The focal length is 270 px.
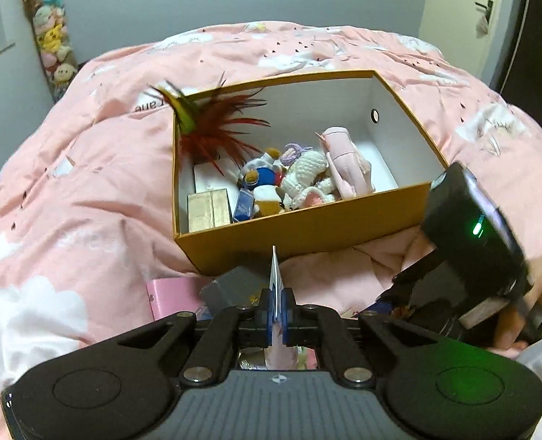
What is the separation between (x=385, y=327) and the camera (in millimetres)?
81

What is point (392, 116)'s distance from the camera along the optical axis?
0.341 meters

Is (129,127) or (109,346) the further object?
(129,127)

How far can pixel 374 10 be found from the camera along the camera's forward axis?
5.665ft

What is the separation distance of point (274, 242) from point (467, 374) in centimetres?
23.0

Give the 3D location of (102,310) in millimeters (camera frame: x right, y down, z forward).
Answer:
(-142, 74, 187)

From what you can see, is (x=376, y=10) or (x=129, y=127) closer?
(x=129, y=127)

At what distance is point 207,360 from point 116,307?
18.2 cm

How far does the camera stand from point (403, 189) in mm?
243

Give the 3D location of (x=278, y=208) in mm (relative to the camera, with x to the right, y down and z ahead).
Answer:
(8, -13, 295)

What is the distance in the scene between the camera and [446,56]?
5.652 ft

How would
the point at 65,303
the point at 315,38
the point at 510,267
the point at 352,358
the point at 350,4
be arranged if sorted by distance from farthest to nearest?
the point at 350,4 > the point at 315,38 > the point at 65,303 > the point at 510,267 > the point at 352,358

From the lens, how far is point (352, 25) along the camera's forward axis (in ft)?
6.029

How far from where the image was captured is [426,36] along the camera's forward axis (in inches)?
72.69

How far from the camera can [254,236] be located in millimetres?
252

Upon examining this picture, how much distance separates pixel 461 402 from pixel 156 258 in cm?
28.7

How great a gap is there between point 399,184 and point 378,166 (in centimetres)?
4.3

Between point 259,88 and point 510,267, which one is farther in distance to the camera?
point 259,88

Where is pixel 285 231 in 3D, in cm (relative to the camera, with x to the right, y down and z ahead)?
(1.4, 1.1, 25.8)

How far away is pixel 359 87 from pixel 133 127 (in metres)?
0.394

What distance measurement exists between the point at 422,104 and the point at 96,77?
1014 mm

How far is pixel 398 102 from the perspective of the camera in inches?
12.38

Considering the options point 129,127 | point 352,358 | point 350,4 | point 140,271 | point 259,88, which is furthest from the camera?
point 350,4
